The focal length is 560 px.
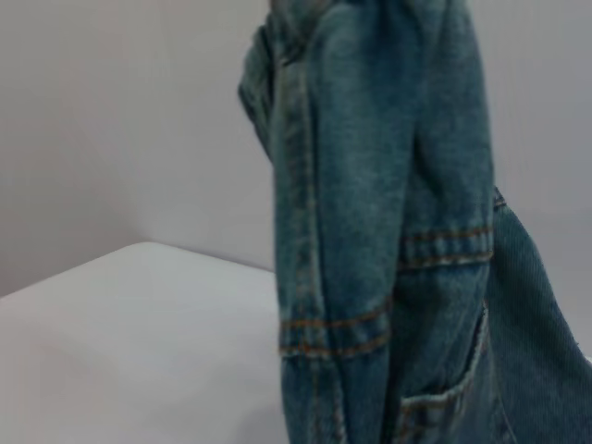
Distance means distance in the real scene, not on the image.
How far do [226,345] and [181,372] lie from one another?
0.142ft

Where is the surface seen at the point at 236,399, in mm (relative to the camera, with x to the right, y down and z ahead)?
(-46, 122, 389)

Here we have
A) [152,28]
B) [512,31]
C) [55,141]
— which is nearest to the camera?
[512,31]

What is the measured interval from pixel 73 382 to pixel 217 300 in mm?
146

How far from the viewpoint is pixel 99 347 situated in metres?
0.484

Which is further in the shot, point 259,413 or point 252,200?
point 252,200

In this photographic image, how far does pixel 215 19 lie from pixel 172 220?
0.246 meters

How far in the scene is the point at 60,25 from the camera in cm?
63.3

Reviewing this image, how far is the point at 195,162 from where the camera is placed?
1.929ft

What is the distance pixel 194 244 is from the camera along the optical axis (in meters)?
0.644

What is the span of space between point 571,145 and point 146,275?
449 millimetres

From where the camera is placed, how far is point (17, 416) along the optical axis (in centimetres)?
40.4

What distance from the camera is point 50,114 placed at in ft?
2.337

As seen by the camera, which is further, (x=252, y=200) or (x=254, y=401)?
(x=252, y=200)

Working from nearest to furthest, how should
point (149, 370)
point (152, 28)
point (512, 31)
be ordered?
point (512, 31), point (149, 370), point (152, 28)

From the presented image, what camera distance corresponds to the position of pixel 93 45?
614mm

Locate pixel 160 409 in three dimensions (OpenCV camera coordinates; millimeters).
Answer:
(-98, 129, 391)

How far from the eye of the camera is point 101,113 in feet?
2.137

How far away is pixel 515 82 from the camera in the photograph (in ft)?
1.099

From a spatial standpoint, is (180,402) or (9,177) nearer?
(180,402)

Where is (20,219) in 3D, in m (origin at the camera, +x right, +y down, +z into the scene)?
(-0.435, -0.006, 0.874)

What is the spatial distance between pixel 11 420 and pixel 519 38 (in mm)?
418

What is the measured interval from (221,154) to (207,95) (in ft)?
0.190
